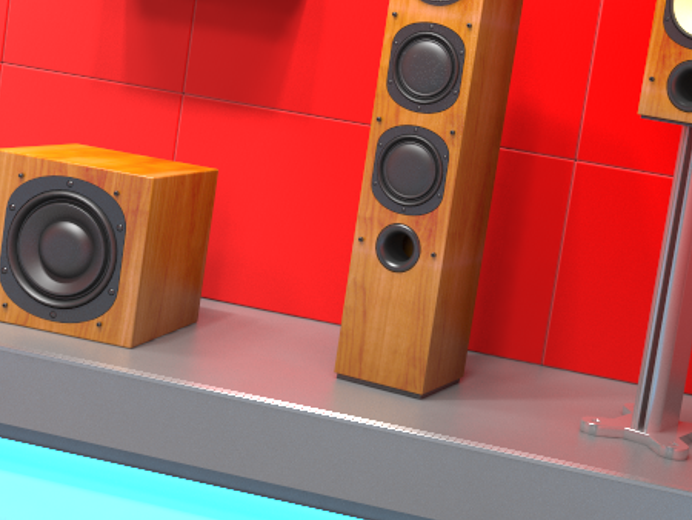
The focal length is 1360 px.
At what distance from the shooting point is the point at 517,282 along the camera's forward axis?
325 cm

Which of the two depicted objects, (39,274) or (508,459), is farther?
(39,274)

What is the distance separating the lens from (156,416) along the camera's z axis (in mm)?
2688

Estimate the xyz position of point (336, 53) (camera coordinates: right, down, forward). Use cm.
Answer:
(-2, -50, 332)

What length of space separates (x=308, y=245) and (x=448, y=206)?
736 millimetres

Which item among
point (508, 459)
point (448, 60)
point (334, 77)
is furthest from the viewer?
point (334, 77)

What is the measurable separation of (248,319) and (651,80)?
1204mm

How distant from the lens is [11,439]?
3012mm

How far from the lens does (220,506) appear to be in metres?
2.76

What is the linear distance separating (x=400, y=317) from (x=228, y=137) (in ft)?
2.82

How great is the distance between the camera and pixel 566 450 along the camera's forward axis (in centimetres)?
257

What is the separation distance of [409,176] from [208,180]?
1.85 feet

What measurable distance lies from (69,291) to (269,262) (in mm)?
651

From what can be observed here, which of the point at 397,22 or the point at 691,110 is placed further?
the point at 397,22

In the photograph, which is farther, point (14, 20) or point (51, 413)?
point (14, 20)

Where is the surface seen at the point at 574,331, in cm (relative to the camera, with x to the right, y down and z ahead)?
(54, 17, 323)

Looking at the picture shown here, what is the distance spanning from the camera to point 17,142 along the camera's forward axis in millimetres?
3592

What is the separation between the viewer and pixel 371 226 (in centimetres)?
281

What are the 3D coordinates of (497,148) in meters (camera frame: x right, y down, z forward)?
(0.32, -0.24, 2.89)

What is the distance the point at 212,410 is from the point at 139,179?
52cm

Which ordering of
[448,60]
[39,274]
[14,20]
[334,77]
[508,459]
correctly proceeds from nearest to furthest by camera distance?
1. [508,459]
2. [448,60]
3. [39,274]
4. [334,77]
5. [14,20]

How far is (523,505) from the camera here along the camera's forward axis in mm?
2498

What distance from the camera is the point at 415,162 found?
2743mm
